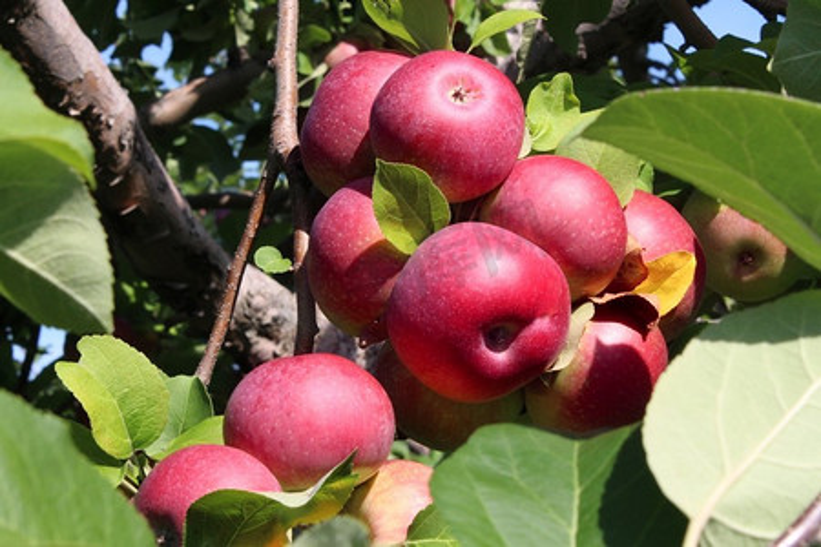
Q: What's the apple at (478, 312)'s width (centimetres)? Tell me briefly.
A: Looks like 7.4 cm.
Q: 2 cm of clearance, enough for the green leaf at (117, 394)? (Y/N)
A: N
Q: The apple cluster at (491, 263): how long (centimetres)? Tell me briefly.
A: 19.4 cm or so.
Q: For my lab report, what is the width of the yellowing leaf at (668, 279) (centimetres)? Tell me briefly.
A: Around 2.4 cm across.
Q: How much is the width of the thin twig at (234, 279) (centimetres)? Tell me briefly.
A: I'd estimate 0.6 cm.
